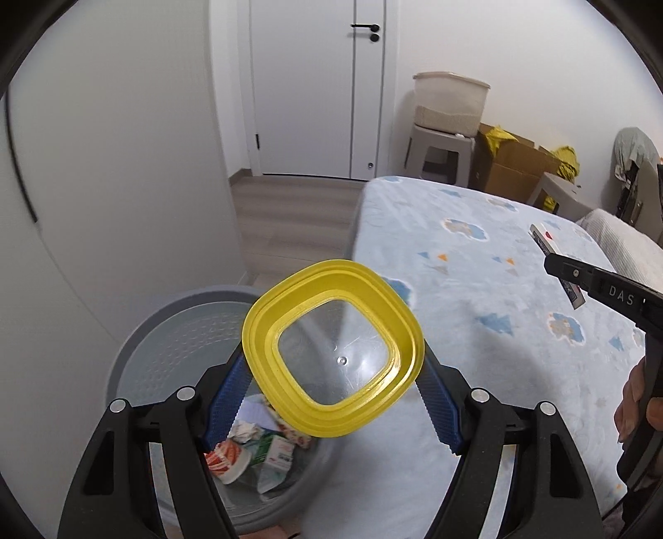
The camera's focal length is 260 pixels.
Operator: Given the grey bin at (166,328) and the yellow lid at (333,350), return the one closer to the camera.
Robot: yellow lid
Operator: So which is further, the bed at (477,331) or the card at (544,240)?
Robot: bed
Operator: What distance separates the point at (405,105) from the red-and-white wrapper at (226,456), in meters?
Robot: 1.579
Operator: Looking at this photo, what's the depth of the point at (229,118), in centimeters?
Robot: 125.6
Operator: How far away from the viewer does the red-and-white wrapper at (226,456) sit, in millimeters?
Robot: 273
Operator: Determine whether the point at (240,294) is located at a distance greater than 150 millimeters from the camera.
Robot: yes
